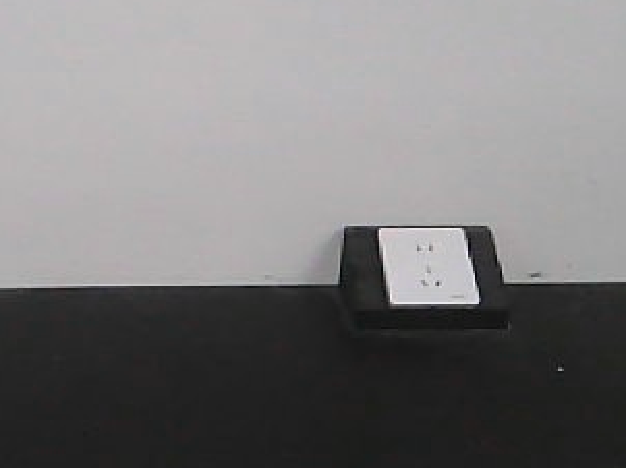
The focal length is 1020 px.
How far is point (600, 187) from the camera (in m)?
1.03
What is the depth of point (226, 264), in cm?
104.8
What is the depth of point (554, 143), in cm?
100.6
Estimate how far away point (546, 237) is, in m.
1.05
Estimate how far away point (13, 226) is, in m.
1.03
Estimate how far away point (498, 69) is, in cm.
96.8
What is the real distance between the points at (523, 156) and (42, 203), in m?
0.48
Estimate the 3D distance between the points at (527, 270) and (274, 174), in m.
0.29
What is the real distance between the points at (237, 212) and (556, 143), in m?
0.32
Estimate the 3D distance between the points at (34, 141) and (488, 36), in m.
0.44
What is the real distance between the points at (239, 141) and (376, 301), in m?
0.20
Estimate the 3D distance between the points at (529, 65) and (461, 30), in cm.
7.9
